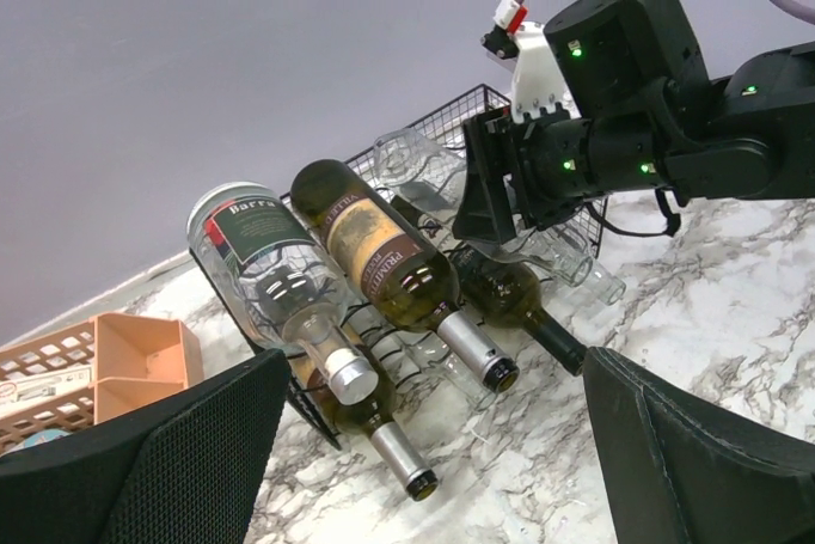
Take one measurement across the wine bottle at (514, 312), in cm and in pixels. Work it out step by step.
Physical span ≈ 5.8 cm
Endpoints: (498, 327), (540, 290)
Span in the image = √((540 - 498)² + (327 - 290)²) = 56 px
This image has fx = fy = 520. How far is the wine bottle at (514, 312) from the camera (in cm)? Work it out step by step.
Depth = focal length · physical span / span in the image = 520 · 5.8 / 56 = 53.9 cm
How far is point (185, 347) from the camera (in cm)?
55.7
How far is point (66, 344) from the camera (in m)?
0.538
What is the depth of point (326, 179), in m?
0.491
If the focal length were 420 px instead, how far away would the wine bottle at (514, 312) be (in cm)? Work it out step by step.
Depth = focal length · physical span / span in the image = 420 · 5.8 / 56 = 43.5 cm
